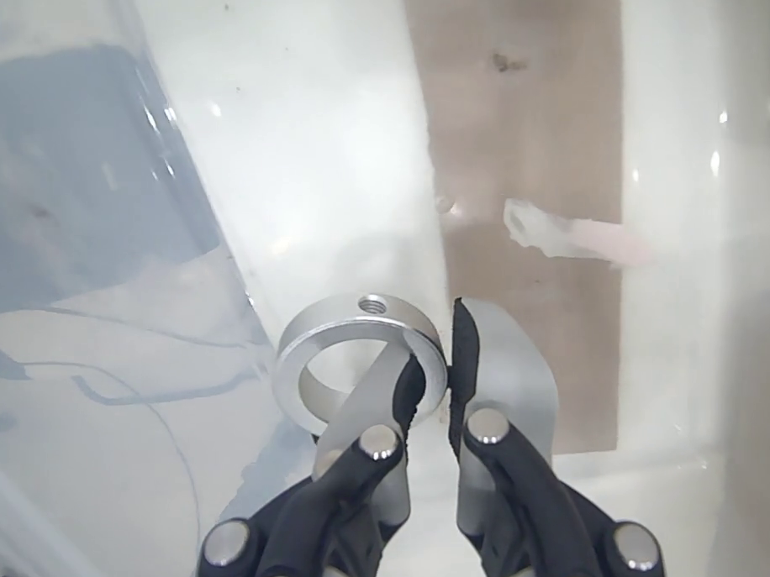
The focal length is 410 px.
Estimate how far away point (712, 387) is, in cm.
15.3
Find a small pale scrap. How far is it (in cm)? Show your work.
Location: (563, 239)
Edges: (504, 221), (647, 256)
Size in the image = sqrt((647 - 504)**2 + (256 - 221)**2) = 147 px
Physical size ~ 5.0 cm
Distance from the camera = focal length * physical size / size in the image = 410 * 5.0 / 147 = 13.9 cm
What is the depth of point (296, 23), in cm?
11.2
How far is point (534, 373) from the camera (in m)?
0.10
